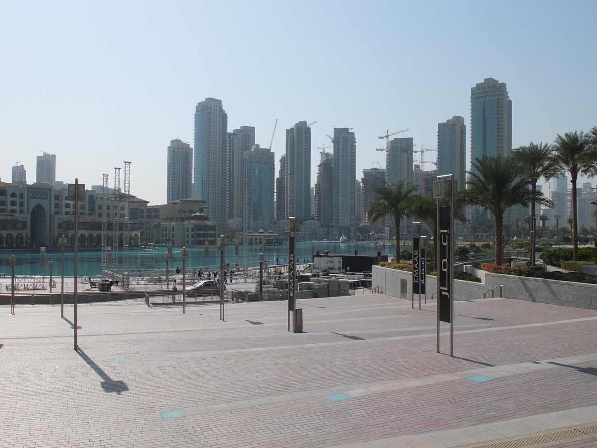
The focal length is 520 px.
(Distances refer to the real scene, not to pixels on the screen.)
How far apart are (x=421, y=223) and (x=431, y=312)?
4.40 m

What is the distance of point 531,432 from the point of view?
5791mm

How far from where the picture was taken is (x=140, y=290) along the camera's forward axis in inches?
1630

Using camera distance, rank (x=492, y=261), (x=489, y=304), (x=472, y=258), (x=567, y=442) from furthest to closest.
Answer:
1. (x=472, y=258)
2. (x=492, y=261)
3. (x=489, y=304)
4. (x=567, y=442)

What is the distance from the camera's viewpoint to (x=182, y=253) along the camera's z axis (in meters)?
26.2

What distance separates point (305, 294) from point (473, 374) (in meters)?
28.1

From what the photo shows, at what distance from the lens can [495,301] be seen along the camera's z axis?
769 inches

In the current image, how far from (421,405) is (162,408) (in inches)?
134

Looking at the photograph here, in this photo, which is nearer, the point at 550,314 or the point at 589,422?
the point at 589,422

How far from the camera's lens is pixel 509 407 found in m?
6.66

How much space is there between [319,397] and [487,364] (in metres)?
3.47

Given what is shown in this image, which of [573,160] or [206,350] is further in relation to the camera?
[573,160]

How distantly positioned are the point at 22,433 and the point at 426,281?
2158 cm

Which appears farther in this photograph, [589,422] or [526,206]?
[526,206]

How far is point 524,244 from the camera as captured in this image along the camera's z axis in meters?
78.5

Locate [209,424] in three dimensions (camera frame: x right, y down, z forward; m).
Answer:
(-1.08, 2.43, 6.18)

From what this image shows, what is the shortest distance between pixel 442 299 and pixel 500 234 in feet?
50.3

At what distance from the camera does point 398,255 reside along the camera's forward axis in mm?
34649

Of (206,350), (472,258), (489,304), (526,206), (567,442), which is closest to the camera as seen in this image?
(567,442)

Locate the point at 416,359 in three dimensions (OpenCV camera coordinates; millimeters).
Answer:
(2178, 2508, 9569)

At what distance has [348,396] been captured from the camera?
7.23 meters

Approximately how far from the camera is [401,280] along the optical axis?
27.1 metres

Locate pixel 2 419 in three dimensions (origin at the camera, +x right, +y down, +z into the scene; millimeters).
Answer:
(-3628, 2397, 6233)
